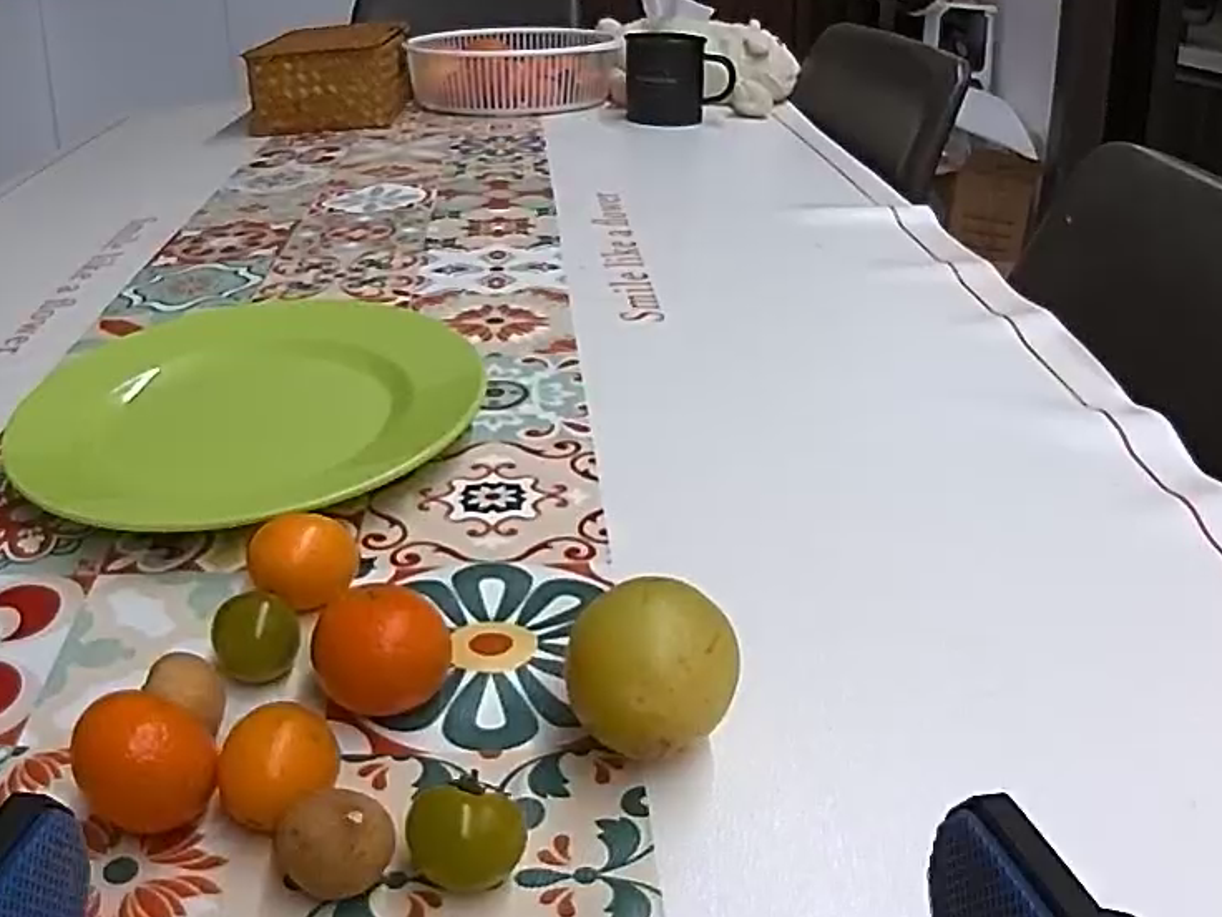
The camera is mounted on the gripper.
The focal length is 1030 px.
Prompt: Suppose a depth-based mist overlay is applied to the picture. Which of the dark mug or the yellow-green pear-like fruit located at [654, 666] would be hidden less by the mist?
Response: The yellow-green pear-like fruit

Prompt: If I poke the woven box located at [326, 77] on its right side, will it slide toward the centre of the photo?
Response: No

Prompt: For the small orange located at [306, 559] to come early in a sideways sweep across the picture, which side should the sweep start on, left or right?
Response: Left

